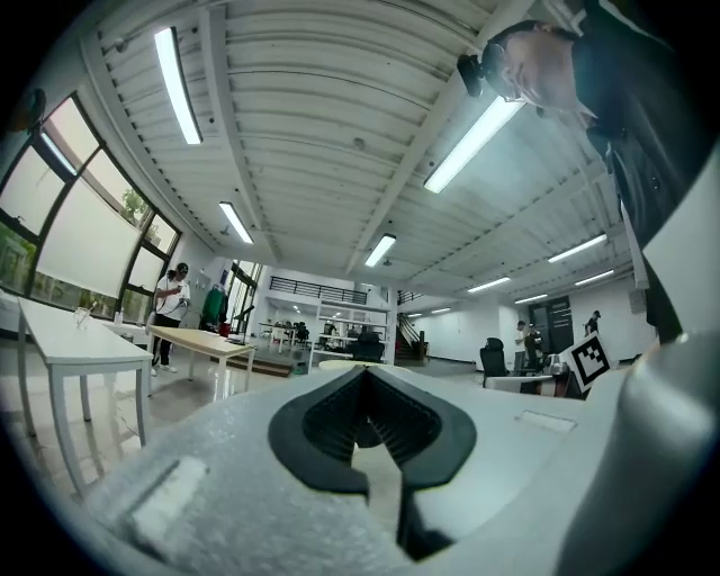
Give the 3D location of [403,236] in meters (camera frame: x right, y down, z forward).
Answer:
(0.756, -0.861, 3.026)

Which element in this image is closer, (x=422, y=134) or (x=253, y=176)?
(x=422, y=134)

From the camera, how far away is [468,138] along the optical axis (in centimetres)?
93.3

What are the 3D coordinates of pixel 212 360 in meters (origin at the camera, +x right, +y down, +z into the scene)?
(-3.194, 1.646, 2.734)

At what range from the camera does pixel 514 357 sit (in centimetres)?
402.7

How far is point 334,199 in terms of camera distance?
2.283m

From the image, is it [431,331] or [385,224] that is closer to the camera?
[385,224]

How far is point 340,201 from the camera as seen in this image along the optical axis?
232.1 cm

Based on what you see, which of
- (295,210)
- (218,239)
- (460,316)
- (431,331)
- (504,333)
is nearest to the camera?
(295,210)

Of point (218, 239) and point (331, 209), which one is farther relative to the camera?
point (218, 239)

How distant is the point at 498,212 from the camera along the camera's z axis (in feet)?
6.572

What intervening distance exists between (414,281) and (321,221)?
124.05 inches

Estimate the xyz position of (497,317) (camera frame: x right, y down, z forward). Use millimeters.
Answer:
(4060, 1035, 4260)

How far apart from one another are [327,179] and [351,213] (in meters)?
0.703

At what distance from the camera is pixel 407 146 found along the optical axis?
142.9 cm

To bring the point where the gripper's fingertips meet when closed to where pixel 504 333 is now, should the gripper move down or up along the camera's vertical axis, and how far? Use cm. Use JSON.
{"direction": "down", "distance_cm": 147.2}

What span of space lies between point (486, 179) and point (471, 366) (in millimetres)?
5750

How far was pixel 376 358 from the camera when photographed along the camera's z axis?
254.7cm

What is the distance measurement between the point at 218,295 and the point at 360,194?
4548 millimetres

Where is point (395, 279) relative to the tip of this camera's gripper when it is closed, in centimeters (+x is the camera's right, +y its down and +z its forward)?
(94.4, -16.5, 470.9)

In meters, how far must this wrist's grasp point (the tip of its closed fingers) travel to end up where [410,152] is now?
1.960

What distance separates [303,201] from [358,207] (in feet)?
2.771

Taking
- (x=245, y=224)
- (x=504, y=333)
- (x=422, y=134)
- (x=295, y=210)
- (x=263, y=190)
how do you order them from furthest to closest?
(x=504, y=333) → (x=245, y=224) → (x=295, y=210) → (x=263, y=190) → (x=422, y=134)

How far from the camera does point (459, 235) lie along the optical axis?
272.2cm

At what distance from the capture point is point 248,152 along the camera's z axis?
149.7 cm

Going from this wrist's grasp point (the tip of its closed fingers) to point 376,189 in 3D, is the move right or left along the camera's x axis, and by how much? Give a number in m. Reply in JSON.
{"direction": "right", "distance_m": 0.174}

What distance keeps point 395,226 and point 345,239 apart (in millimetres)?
1044
